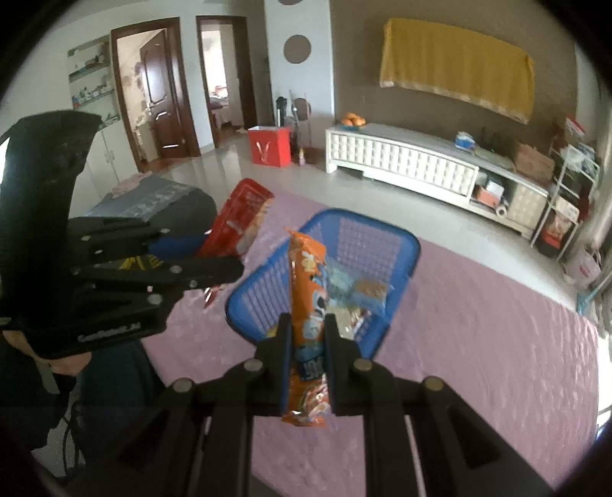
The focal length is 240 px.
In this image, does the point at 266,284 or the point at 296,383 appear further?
the point at 266,284

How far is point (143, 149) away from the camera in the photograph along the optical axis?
261.6 cm

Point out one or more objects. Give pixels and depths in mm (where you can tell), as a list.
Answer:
- dark cushioned seat (153, 203): 741 mm
- red pouch (239, 222)
- orange snack packet (308, 306): 105 mm

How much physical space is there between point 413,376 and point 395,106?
5.966 feet

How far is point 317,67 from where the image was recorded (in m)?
1.461

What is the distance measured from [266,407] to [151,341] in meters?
0.394

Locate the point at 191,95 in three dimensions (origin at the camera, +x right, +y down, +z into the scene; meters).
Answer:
(-1.328, -1.879, 1.938)

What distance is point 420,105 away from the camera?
1.287 metres

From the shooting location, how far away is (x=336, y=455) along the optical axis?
0.705ft

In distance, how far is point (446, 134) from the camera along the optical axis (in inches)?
51.83

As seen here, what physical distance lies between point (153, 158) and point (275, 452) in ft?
12.800

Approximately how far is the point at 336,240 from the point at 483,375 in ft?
1.148

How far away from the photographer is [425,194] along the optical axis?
1492 millimetres

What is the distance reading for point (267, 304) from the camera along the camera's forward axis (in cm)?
32.8

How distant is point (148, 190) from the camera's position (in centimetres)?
83.6

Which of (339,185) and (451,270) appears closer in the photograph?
(451,270)

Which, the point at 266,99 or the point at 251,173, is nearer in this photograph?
the point at 251,173

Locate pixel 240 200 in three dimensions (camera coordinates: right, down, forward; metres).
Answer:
(-0.047, -0.042, 0.156)
